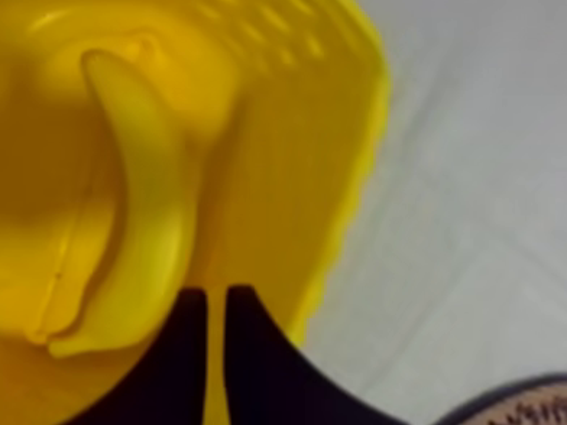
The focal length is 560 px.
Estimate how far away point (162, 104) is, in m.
0.29
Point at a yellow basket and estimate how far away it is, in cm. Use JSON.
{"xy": [336, 83], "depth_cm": 21.3}
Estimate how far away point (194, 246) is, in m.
0.29
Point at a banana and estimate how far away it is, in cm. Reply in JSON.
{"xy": [142, 200], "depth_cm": 28.7}
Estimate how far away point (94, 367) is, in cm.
27.9
